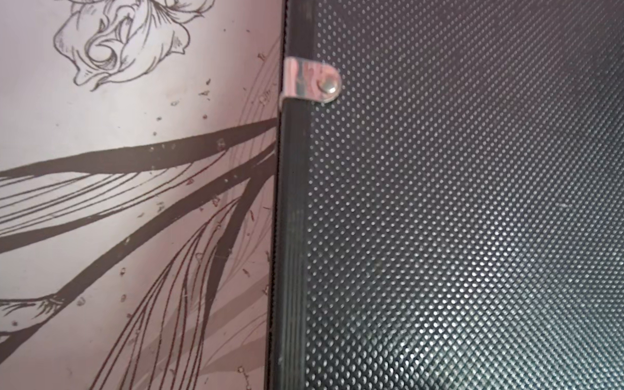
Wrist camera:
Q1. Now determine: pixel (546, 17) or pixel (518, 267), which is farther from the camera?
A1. pixel (546, 17)

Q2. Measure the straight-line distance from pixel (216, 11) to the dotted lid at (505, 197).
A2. roughly 143 millimetres

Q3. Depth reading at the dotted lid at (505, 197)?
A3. roughly 105 millimetres

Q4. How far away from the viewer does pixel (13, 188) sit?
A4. roughly 141 millimetres

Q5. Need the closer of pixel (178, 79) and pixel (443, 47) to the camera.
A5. pixel (443, 47)

